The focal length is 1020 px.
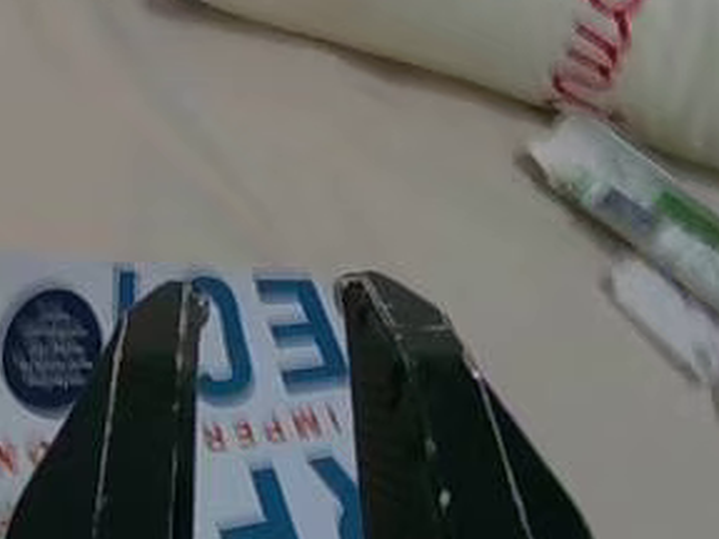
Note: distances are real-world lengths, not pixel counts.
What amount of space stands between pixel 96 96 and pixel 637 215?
0.21 metres

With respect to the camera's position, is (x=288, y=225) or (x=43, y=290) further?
(x=288, y=225)

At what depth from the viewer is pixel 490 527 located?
78 millimetres

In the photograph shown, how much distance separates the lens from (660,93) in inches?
16.16

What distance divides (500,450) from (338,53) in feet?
1.21

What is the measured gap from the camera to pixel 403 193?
405 millimetres

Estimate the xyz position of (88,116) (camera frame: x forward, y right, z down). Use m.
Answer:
(0.391, -0.107, -0.060)

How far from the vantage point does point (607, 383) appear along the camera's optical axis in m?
0.38

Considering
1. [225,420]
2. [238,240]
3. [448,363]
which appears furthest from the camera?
[238,240]

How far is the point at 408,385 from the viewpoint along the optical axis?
9.0cm

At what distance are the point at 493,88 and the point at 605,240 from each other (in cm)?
7.7

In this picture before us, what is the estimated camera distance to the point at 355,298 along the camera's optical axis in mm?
107

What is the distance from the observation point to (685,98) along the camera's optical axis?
41.0cm

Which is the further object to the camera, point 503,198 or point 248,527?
point 503,198

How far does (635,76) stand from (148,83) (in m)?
0.19

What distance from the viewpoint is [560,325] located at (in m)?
0.39

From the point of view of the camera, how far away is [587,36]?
0.40 m

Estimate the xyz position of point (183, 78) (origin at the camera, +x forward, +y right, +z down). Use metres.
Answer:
(0.411, -0.072, -0.079)

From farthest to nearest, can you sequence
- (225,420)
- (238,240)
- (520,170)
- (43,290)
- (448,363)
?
1. (520,170)
2. (238,240)
3. (225,420)
4. (43,290)
5. (448,363)

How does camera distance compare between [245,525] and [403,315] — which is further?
[245,525]

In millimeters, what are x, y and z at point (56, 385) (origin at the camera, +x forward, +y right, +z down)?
(278, -83, 32)

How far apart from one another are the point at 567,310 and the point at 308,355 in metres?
0.11

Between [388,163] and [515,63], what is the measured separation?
6.4 centimetres
